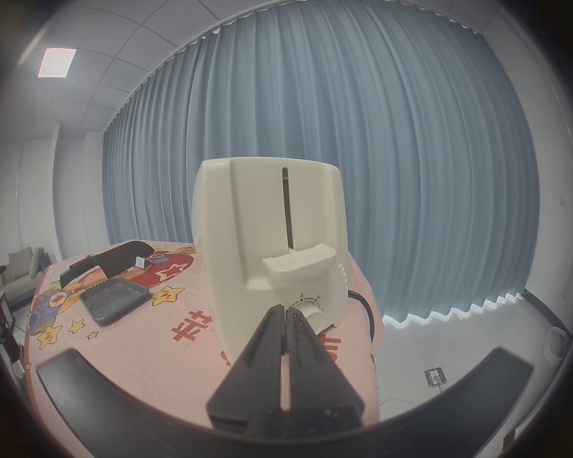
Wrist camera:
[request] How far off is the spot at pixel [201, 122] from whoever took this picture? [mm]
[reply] Looks like 1005 millimetres.
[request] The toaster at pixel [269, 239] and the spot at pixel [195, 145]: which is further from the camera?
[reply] That would be the spot at pixel [195, 145].
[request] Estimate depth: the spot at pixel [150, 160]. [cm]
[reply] Somewhere near 121.6 centimetres.
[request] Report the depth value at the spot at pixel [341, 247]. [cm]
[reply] 13.0 centimetres, roughly.
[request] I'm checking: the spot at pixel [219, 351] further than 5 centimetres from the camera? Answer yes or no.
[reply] Yes.
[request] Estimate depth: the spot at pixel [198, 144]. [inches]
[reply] 40.9 inches.
